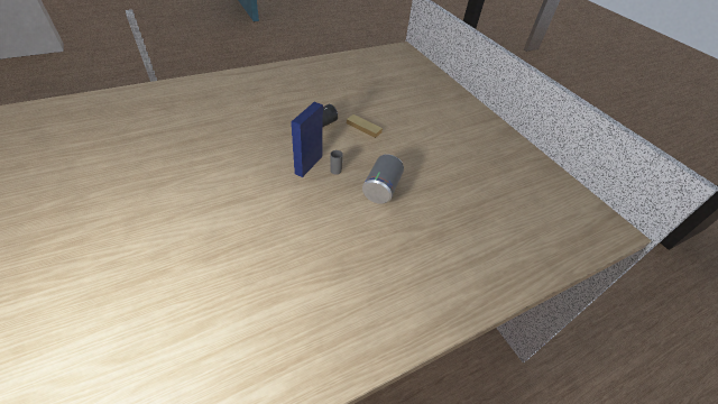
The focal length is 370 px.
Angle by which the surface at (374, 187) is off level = 88 deg
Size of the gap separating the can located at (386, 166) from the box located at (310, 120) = 150 mm
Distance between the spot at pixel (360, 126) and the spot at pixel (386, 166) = 250 mm
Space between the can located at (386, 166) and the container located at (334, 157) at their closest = 79 mm
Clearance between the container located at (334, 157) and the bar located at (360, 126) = 168 mm
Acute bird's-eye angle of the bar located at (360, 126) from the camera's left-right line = 36 deg
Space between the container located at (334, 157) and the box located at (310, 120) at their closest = 42 mm
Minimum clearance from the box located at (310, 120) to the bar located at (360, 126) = 163 mm
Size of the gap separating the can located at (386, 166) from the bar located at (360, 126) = 146 mm
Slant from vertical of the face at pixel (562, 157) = 1 deg
